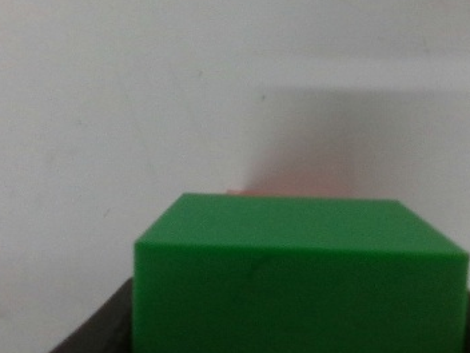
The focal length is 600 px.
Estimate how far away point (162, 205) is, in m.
0.254
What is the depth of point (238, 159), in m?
0.254
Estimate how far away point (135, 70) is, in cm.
25.9
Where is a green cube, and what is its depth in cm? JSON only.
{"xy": [301, 296], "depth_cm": 10.3}
